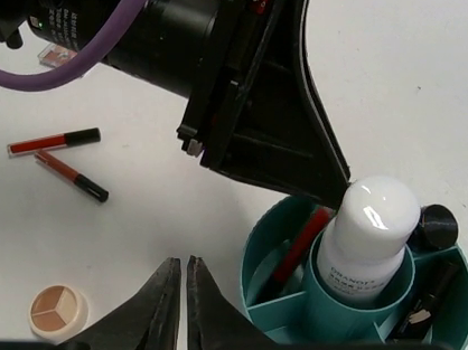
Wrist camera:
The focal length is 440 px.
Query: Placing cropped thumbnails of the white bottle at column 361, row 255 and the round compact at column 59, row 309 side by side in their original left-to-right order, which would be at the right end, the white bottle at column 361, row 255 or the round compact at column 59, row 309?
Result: The white bottle.
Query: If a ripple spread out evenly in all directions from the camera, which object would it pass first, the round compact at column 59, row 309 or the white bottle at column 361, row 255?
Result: The white bottle.
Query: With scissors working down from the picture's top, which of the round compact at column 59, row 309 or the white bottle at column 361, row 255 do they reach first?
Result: The white bottle.
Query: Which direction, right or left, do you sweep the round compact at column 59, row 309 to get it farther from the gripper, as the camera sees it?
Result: Left.
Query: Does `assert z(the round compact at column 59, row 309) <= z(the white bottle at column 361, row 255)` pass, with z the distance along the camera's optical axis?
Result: No.
